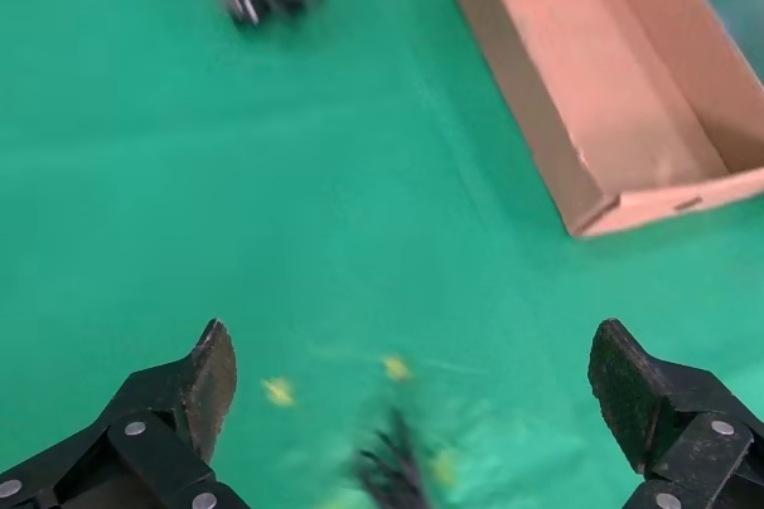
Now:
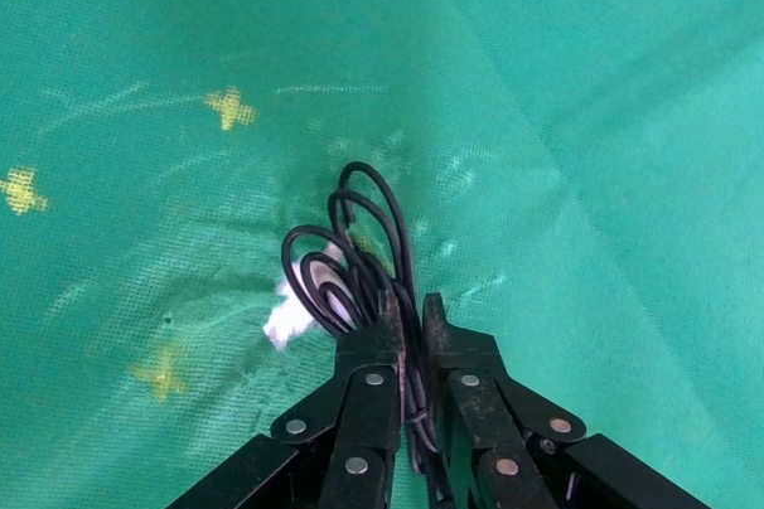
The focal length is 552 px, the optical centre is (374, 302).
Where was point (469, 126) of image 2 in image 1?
[529, 402]
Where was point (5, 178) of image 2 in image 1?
[276, 383]
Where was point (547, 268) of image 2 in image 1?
[565, 504]
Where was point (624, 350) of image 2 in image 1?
out of view
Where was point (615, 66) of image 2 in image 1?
hidden
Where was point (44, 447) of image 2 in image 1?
out of view
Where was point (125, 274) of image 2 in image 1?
[321, 450]
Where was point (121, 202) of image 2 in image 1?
[329, 408]
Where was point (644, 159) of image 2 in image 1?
hidden
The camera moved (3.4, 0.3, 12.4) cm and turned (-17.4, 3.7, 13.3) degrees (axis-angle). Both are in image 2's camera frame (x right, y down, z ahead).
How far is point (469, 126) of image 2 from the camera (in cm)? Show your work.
Same point in image 1: (529, 402)
Lens distortion: small
Without the rotation = (529, 402) rotated by (17.4, -3.7, -13.3) degrees = (490, 200)
Shift in y = 200 - 126 = 74 px
Pixels from centre = 200 - 302 = -102 px
Depth = (focal length × move down - pixels from centre × move ahead) / shift = (552 × 0.3 - (-102) × 12.4) / 74 = (165.6 - (-1264.8)) / 74 = 1430.4 / 74 = 19.3 cm
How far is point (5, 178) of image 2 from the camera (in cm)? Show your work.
Same point in image 1: (276, 383)
Lens distortion: small
Without the rotation = (276, 383) rotated by (17.4, -3.7, -13.3) degrees = (241, 240)
Shift in x = 241 - 5 = 236 px
Pixels from centre = 241 - 374 = -133 px
Depth = (focal length × move right - pixels from centre × move ahead) / shift = (552 × 3.4 - (-133) × 12.4) / 236 = (1876.8 - (-1649.2)) / 236 = 3526 / 236 = 14.9 cm
